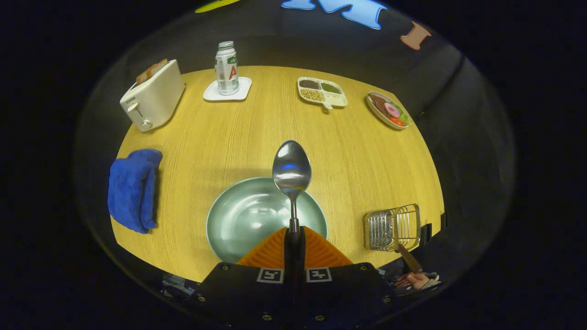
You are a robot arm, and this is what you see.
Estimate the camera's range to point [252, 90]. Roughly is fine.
Looks like 358 mm.

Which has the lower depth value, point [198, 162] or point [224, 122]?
Looks like point [198, 162].

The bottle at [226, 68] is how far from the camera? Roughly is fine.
The depth is 232 mm.

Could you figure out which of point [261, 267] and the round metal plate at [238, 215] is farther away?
The round metal plate at [238, 215] lies farther out.

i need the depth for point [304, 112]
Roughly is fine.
Depth: 369 mm.

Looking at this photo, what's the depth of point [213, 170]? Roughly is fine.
243 mm.

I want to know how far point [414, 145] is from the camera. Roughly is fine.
About 462 mm from the camera.

